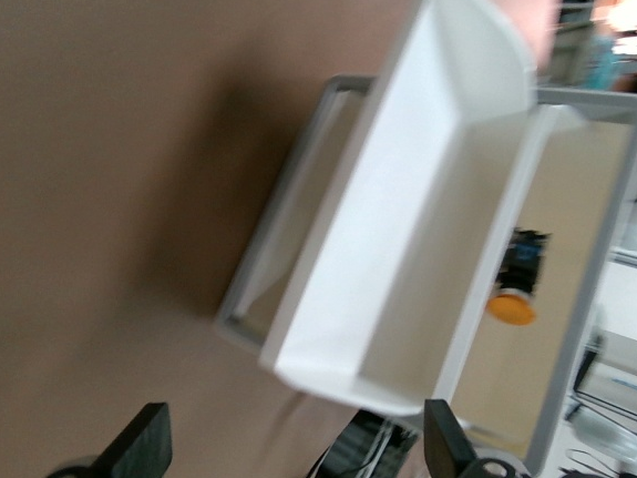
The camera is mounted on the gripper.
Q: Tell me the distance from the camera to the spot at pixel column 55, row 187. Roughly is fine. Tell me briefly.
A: Approximately 26 cm.
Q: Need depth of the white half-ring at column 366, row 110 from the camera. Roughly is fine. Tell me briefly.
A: I can't see the white half-ring here.
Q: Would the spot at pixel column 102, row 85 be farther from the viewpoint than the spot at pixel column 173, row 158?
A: no
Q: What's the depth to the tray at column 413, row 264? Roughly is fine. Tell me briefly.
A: I'd say 35 cm.
